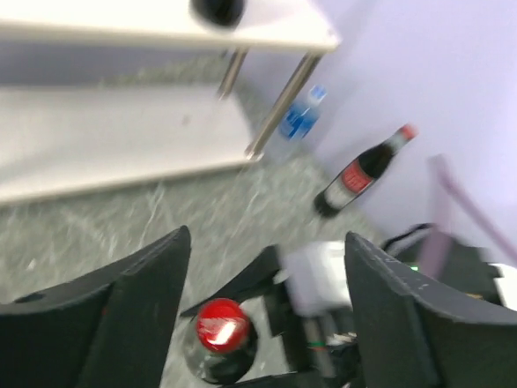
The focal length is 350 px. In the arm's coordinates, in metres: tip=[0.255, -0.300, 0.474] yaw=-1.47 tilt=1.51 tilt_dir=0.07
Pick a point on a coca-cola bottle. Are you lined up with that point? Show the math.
Coca-cola bottle: at (222, 338)
Spot straight below the gripper: (136, 377)
Gap right in the picture ≈ 0.005 m
Gap up in the picture ≈ -0.027 m, ignoring height (the point only appears above the landing spot because of the viewpoint)
Picture right, in the arm's axes = (cos(yaw), sin(yaw)) = (cos(-1.47), sin(-1.47)) = (0.101, -0.995)
Picture up, in the arm's axes = (-sin(yaw), cos(yaw)) = (0.995, 0.101)
Move = gap right × picture right + gap up × picture up = 0.005 × (0.101, -0.995) + (-0.027) × (0.995, 0.101) = (-0.026, -0.008) m
New position = tip + move = (0.255, -0.300) + (-0.026, -0.008) = (0.229, -0.308) m
Distance to move = √((-0.026)² + (-0.008)²) = 0.027 m
Lined up (within 0.02 m)? 0.027 ≥ 0.02, so no
